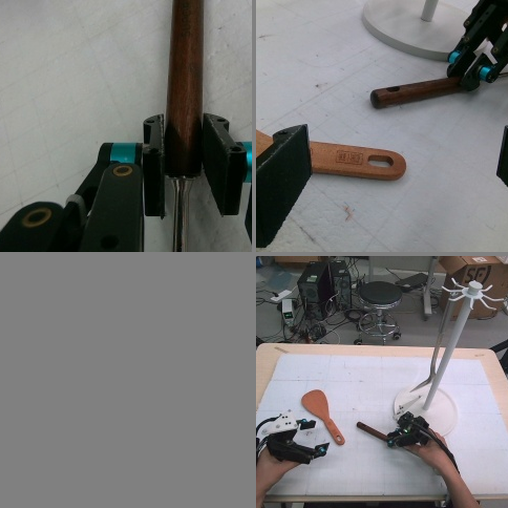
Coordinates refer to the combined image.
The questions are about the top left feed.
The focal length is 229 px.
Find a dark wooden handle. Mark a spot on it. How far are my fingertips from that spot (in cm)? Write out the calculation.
Where the fingertips would meet: at (178, 138), depth ~ 11.2 cm
Dark wooden handle: at (185, 89), depth ~ 9.2 cm
Forward = object depth - fingertip depth = 9.2 - 11.2 = -2.0 cm
Right of the fingertips ~ 0.1 cm
Down from the fingertips ~ -2.1 cm
Total distance = sqrt(forward**2 + right**2 + down**2) = sqrt((-2.0)**2 + 0.1**2 + (-2.1)**2) = 2.9 cm
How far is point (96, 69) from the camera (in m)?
0.142
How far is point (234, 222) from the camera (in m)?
0.100
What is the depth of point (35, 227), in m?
0.049
